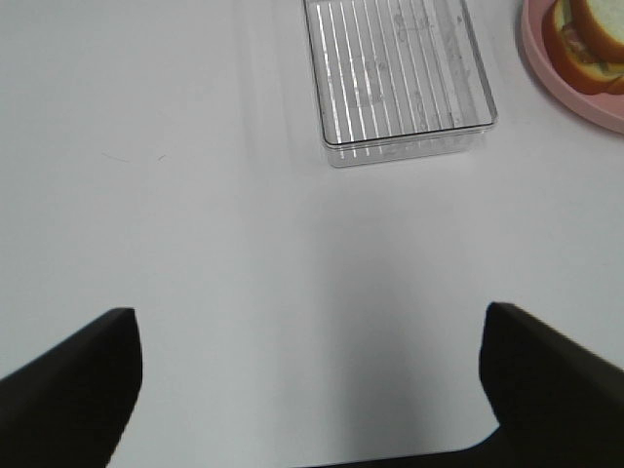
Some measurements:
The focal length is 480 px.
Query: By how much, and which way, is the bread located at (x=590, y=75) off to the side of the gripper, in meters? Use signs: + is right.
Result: 0.234
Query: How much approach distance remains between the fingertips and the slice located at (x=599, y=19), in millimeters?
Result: 302
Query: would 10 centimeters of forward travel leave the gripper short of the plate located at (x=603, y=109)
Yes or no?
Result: yes
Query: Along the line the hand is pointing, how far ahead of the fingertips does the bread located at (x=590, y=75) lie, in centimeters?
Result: 30.8
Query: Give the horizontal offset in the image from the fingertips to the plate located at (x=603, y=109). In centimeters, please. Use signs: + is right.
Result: 22.9
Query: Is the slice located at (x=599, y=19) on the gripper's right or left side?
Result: right
